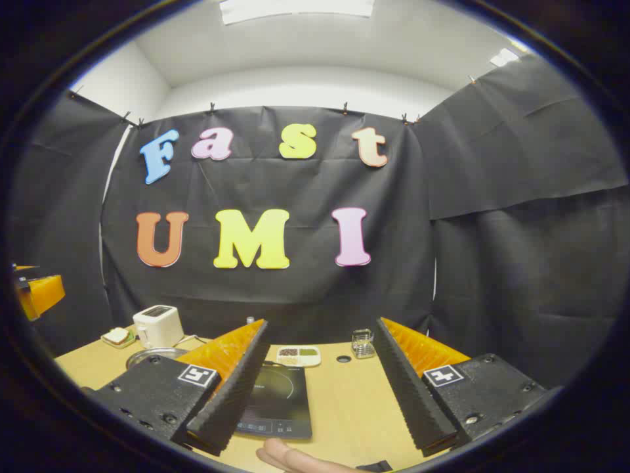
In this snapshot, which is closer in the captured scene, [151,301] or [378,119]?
[151,301]

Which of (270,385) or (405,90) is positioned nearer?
(270,385)

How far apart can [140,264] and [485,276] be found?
1.55 metres

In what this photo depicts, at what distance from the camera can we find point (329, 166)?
3.490 ft

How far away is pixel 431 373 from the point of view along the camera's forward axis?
0.06 metres

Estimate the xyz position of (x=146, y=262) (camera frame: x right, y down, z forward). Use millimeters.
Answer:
(-845, 138, 798)

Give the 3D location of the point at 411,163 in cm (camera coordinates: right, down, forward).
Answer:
(54.6, -47.9, 105.7)

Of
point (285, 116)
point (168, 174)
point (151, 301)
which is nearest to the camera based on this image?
point (151, 301)

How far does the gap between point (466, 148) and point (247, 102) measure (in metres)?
1.34

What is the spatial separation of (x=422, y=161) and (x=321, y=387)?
4.275 feet

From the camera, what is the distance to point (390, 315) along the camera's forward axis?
912 mm

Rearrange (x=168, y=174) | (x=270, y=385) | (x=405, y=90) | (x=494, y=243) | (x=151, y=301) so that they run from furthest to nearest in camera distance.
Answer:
(x=405, y=90) → (x=168, y=174) → (x=151, y=301) → (x=494, y=243) → (x=270, y=385)

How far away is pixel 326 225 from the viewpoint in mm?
995

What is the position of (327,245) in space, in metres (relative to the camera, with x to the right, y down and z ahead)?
(0.059, 0.046, 0.971)

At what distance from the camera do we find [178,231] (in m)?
0.89

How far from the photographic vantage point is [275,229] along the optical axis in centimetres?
98.5

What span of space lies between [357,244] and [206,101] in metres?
1.50

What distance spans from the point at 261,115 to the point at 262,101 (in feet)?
0.65

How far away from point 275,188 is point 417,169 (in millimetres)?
791

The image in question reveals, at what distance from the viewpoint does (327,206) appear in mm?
1020

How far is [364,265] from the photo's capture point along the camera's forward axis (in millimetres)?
961

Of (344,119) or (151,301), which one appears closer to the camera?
(151,301)

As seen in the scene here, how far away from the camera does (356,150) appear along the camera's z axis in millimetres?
1093
